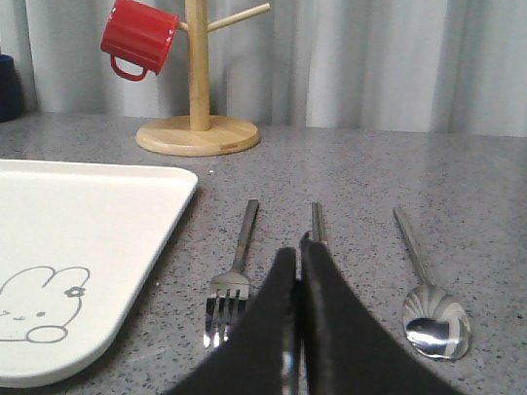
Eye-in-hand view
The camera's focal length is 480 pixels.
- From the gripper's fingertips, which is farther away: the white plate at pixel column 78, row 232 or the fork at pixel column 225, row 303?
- the white plate
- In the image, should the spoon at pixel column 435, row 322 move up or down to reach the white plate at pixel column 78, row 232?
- up
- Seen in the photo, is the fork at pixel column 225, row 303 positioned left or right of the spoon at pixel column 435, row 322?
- left
